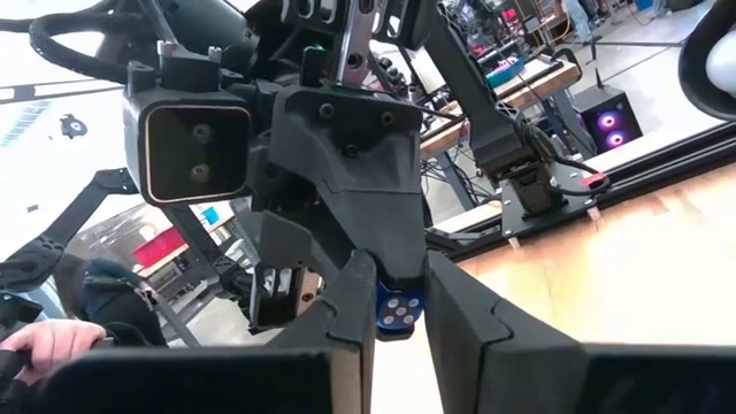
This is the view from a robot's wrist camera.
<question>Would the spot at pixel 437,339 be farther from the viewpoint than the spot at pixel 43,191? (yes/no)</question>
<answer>no</answer>
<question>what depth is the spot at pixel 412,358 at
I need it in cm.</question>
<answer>43.4</answer>
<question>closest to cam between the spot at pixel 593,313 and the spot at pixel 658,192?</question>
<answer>spot at pixel 593,313</answer>
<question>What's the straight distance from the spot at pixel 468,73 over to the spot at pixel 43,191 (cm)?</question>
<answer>410.8</answer>
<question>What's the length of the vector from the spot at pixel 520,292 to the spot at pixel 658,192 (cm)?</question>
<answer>20.9</answer>
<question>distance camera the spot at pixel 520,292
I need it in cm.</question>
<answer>43.0</answer>
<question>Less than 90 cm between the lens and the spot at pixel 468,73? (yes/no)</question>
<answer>yes</answer>
